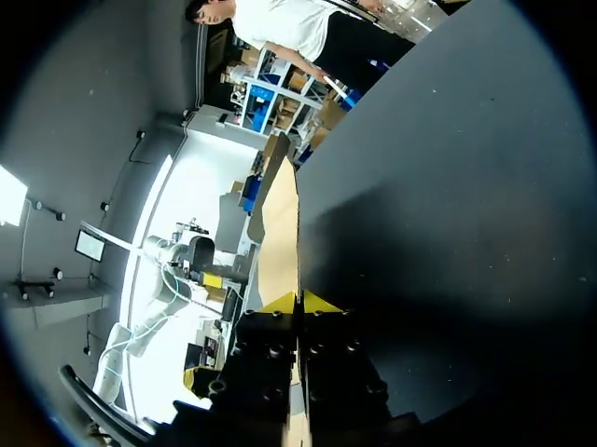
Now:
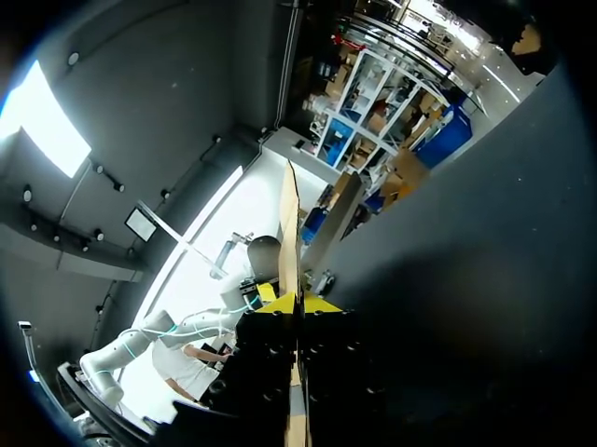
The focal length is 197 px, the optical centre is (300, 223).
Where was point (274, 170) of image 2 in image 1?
[203, 150]
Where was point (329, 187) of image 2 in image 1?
[260, 153]
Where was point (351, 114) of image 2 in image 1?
[270, 77]
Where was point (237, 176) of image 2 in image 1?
[168, 165]
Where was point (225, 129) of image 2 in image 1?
[147, 123]
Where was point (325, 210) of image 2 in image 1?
[259, 177]
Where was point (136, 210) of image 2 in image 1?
[81, 233]
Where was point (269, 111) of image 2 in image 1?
[188, 93]
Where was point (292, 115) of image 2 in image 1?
[211, 90]
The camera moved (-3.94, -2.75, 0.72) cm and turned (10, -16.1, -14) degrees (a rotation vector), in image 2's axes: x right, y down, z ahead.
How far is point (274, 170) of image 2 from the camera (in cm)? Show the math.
Same point in image 1: (203, 150)
Lens distortion: too large to triangulate
Estimated depth ≈ 393.0 cm
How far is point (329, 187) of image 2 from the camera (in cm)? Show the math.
Same point in image 1: (260, 153)
Lens distortion: small
Corrected for the turn = (260, 153) rotated by (-10, 16.1, 14) degrees = (329, 189)
Parallax in y = 189 - 187 = 2 px, too small to triangulate
Estimated depth ≈ 368.0 cm
